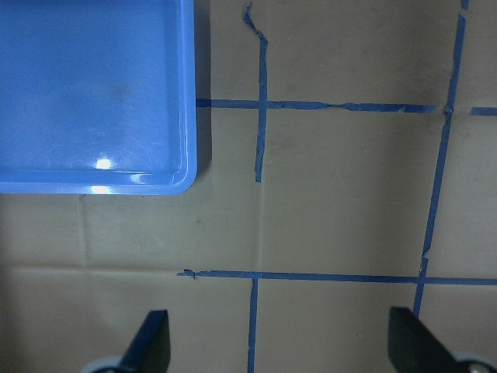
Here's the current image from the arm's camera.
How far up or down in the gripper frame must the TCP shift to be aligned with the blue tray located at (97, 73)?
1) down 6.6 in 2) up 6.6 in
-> 2) up 6.6 in
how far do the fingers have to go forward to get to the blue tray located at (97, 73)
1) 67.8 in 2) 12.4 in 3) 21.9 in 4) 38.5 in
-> 2) 12.4 in
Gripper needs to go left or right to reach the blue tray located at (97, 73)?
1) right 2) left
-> 2) left
